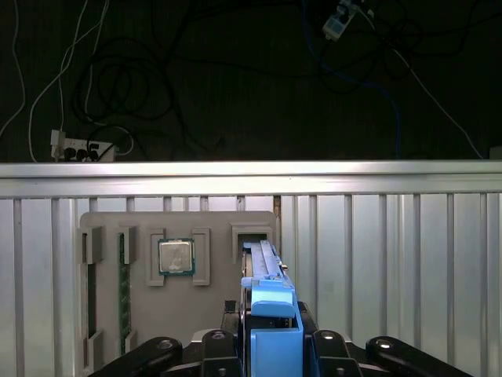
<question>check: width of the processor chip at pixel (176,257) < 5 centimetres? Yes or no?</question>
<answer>yes</answer>
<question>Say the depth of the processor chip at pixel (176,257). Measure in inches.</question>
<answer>12.5 inches</answer>
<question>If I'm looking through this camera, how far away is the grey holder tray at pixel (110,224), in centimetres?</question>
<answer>32.4 centimetres</answer>
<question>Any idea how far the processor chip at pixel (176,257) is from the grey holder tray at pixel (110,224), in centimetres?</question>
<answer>7.9 centimetres</answer>
